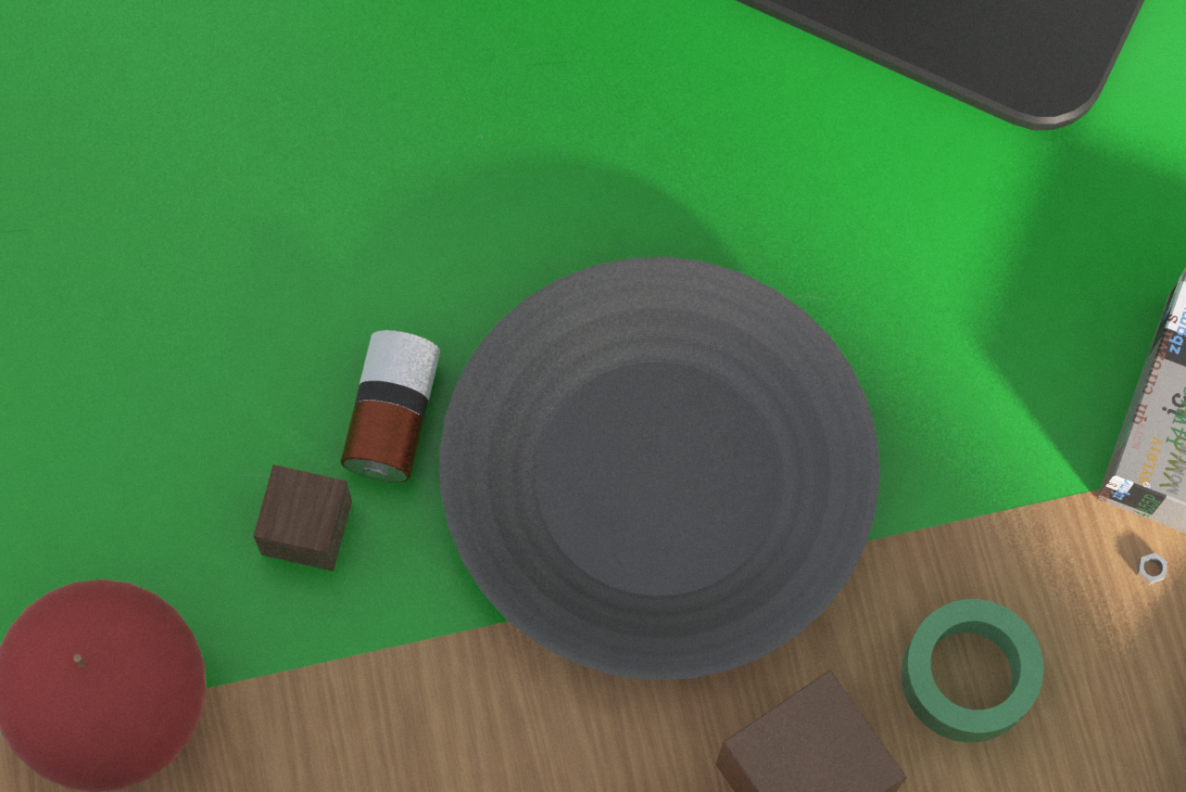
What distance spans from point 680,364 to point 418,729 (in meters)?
0.166

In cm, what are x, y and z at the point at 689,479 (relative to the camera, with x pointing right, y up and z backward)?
(3.5, -3.1, -95.6)

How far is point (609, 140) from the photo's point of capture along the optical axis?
1.002 meters

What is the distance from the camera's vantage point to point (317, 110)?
1005 mm

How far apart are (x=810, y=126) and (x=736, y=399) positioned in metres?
0.116

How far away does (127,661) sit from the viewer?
0.871m

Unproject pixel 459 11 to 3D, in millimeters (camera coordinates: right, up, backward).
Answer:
(-52, 150, -1018)

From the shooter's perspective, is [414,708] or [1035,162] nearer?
[414,708]

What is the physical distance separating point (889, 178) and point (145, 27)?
0.963 ft

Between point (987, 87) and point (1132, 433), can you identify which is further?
point (987, 87)

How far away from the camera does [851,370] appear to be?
0.951m

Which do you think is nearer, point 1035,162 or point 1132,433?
point 1132,433

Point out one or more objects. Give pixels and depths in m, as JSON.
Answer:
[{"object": "nut", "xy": [1157, 561], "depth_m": 0.950}]

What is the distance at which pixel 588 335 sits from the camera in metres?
0.966

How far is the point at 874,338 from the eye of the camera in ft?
3.211

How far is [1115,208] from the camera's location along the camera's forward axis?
996mm

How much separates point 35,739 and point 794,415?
0.295 metres

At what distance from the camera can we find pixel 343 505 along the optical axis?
936mm
